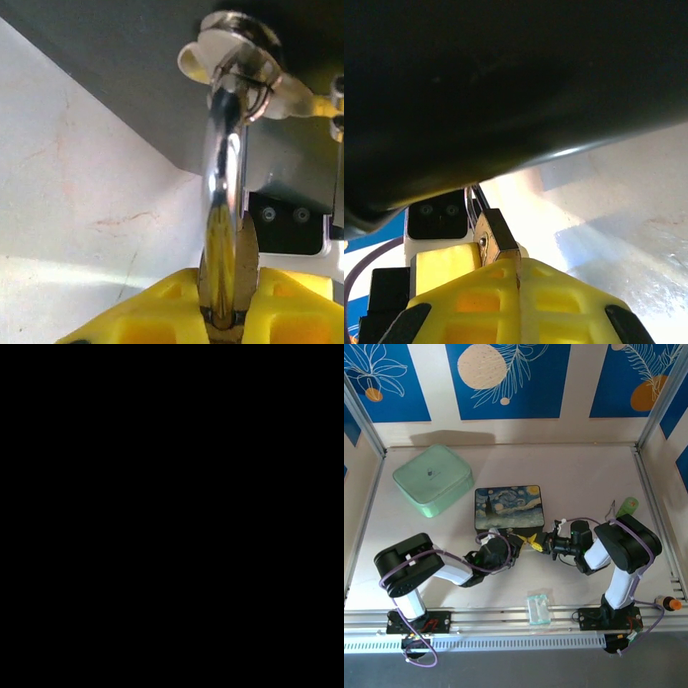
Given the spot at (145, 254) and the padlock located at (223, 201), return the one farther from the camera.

The spot at (145, 254), it's more distant.

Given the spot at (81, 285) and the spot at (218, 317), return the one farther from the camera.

The spot at (81, 285), it's more distant.

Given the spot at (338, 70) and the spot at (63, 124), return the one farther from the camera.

The spot at (63, 124), it's more distant.

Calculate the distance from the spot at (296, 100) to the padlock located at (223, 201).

Roughly 24 mm.

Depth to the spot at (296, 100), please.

Close to 70 mm.

